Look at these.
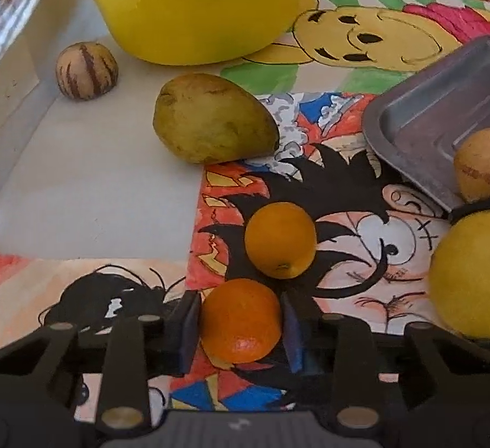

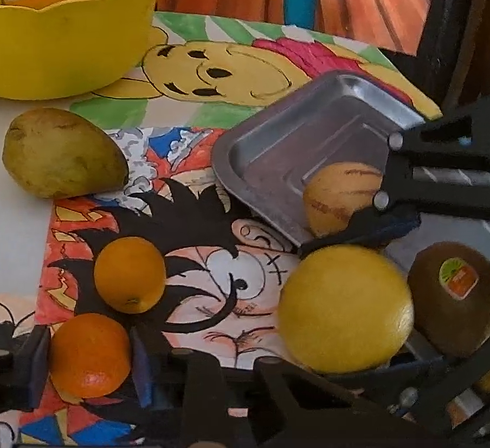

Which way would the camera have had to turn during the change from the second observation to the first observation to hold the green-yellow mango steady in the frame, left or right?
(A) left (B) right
(B) right
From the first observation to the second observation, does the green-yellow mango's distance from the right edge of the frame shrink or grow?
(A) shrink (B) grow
(B) grow
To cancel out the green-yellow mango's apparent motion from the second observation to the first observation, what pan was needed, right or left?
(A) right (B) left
(A) right
